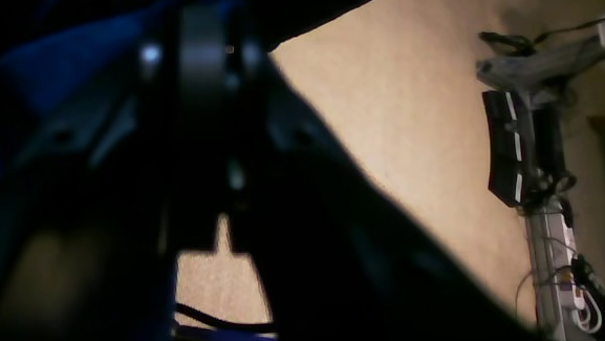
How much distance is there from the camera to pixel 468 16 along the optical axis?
204.5 cm

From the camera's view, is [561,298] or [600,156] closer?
[561,298]

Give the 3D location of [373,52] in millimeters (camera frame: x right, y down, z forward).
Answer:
(193, -333, 1632)

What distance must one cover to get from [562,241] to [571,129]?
0.539 meters

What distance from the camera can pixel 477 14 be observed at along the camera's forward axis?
2.096 meters

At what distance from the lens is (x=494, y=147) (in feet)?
6.373

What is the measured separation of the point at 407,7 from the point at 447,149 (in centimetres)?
44.7

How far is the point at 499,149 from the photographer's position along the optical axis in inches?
76.33

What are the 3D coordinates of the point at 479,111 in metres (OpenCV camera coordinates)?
(0.549, -0.197, 1.941)

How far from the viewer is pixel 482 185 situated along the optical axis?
1.848m

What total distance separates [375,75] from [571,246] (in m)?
0.838

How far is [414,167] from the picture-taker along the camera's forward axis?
5.381 feet

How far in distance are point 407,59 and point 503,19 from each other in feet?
2.261

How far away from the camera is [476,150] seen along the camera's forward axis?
1.874m

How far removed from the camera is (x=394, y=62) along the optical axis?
169.2 cm

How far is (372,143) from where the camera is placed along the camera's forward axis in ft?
5.068

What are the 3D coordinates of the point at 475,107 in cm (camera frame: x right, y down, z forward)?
(53.3, -20.8, 192.4)

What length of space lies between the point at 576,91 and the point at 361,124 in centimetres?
126.6

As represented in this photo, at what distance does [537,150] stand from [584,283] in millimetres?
421

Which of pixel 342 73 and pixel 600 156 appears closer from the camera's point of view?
pixel 342 73
